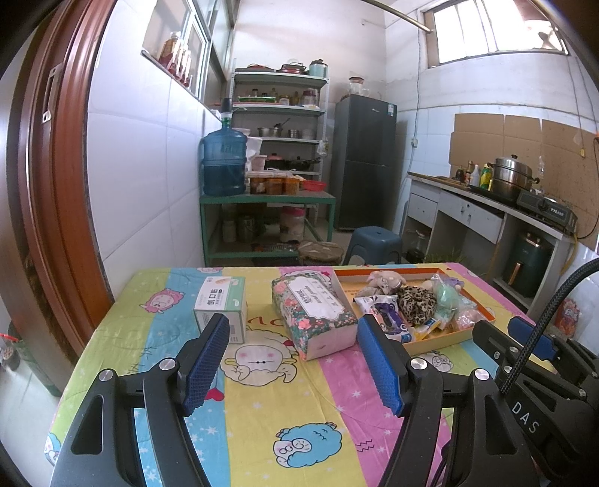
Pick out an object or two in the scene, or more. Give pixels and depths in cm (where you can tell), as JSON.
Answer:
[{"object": "small white-green box", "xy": [221, 305], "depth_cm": 29.5}, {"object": "floral tissue pack", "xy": [313, 311], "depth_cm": 31.1}, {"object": "water jug", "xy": [224, 167]}]

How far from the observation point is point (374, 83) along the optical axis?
226.4cm

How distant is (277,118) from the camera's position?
90.01 inches

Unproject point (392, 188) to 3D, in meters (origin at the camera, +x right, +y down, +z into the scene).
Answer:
(1.167, -0.805, 2.508)

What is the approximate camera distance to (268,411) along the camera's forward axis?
22.2cm

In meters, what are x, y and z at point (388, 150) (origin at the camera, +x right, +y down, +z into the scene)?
(1.005, -1.135, 2.166)

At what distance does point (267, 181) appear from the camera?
131.3 cm

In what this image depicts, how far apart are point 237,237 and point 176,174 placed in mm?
1244

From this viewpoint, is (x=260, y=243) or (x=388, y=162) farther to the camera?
(x=388, y=162)

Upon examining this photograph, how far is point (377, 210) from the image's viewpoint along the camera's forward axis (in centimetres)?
249.0

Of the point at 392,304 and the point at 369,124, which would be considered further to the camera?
the point at 369,124

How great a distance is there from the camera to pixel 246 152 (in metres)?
1.575

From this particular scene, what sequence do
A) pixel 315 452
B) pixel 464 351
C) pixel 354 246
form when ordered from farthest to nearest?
pixel 354 246, pixel 464 351, pixel 315 452

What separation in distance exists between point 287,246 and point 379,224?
1.365m

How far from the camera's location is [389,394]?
70 millimetres

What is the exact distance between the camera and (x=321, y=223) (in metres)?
2.719

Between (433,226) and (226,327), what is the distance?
150.3 centimetres

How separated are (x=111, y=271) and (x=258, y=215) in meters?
1.795
